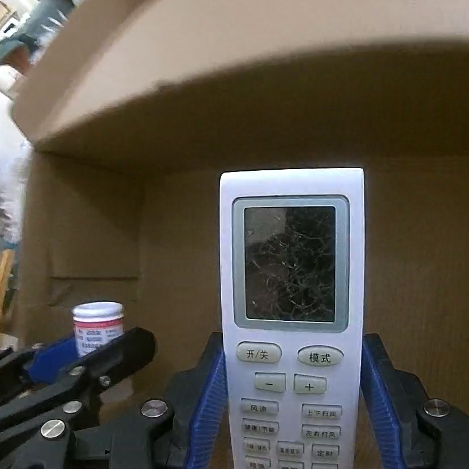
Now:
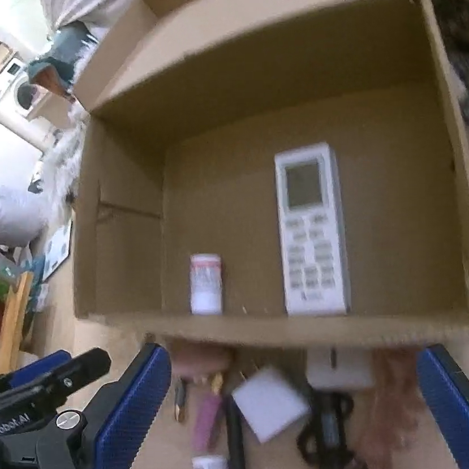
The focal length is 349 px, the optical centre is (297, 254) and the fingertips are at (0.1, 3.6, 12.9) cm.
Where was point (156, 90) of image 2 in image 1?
[120, 124]
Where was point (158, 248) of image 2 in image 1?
[133, 317]
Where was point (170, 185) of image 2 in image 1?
[149, 234]
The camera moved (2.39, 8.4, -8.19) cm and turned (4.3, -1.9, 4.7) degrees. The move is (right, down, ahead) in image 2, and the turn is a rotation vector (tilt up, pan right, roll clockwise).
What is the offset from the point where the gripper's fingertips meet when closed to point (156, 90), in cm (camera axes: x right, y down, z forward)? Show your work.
Match in image 1: (120, 124)
Lens distortion: too large to triangulate
Depth ≈ 23.8 cm
Right of the camera ≈ -11.1 cm
Down from the camera ≈ -12.9 cm
From the fingertips = (right, down, depth) - fingertips = (-11.1, -12.9, 23.8) - (0.1, 3.6, 12.9) = (-11.2, -16.5, 10.9) cm
Between the fingers? no
